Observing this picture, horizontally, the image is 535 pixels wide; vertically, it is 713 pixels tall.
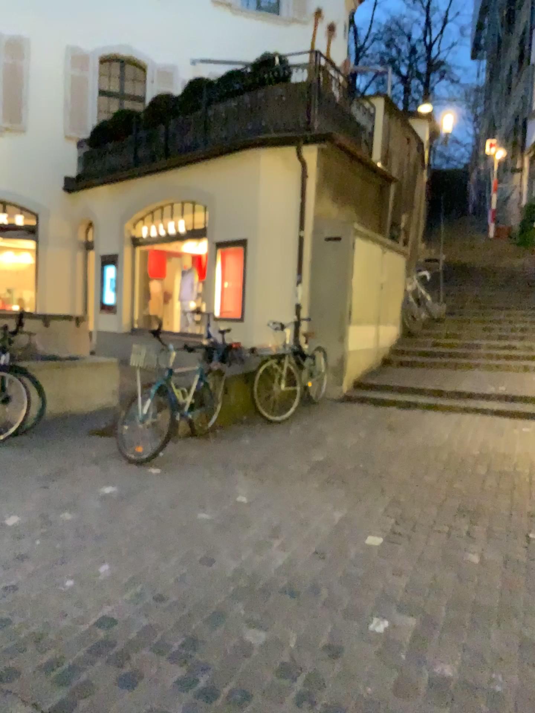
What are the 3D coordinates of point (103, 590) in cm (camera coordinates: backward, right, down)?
(-273, -75, 111)

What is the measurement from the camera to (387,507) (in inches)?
151

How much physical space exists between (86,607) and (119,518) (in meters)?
0.99

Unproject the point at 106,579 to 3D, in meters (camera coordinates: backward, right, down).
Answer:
(-2.83, -0.76, 1.10)

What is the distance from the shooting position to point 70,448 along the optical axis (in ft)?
16.1

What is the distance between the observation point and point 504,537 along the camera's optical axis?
134 inches

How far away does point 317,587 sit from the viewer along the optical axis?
2.81 metres

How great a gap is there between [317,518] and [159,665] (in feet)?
5.24

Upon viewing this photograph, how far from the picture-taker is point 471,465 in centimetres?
464

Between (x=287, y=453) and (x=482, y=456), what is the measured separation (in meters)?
1.58

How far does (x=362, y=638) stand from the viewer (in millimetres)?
2426

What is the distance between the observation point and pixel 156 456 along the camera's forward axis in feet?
15.4

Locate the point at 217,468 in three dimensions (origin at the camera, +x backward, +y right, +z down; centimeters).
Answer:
(-454, -37, 91)

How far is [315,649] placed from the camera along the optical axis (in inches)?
92.5

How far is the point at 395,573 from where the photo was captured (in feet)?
9.72

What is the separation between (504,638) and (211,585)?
1.29 metres

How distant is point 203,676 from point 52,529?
5.09 feet
